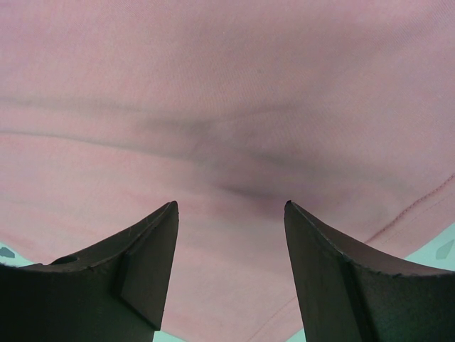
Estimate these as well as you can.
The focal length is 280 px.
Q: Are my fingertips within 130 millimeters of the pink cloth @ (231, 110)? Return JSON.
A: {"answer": true}
